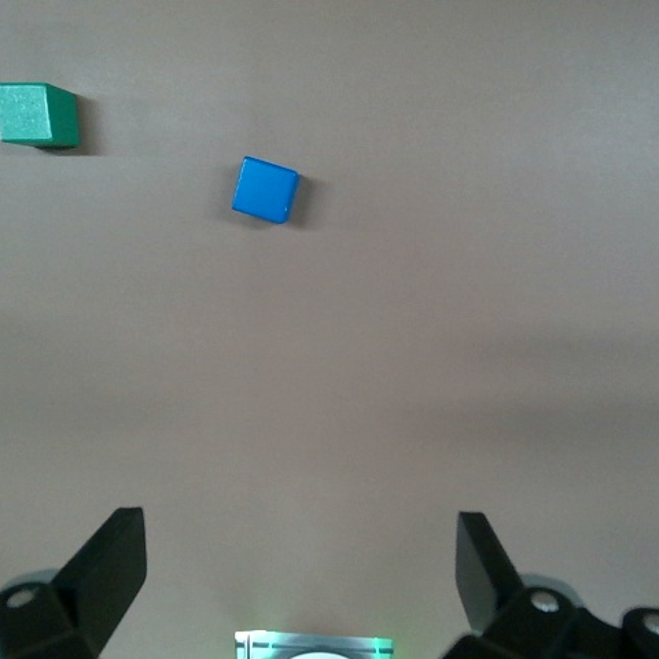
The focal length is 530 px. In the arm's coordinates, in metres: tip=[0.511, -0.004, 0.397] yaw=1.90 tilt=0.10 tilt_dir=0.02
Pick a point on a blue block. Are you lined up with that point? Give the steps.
Blue block: at (265, 184)
Spot straight below the gripper: (338, 309)
Offset right in the picture ≈ -0.064 m
Offset up in the picture ≈ 0.123 m
Picture right, in the arm's axes = (cos(yaw), sin(yaw)) = (cos(1.90), sin(1.90)) = (-0.323, 0.946)
Picture up, in the arm's axes = (-sin(yaw), cos(yaw)) = (-0.946, -0.323)
Move = offset right × picture right + offset up × picture up = -0.064 × (-0.323, 0.946) + 0.123 × (-0.946, -0.323) = (-0.096, -0.100) m
Target = tip + move = (0.511, -0.004) + (-0.096, -0.100) = (0.415, -0.104) m
Distance to move = √((-0.096)² + (-0.100)²) = 0.139 m
Lined up (within 0.02 m)? 0.139 ≥ 0.02, so no
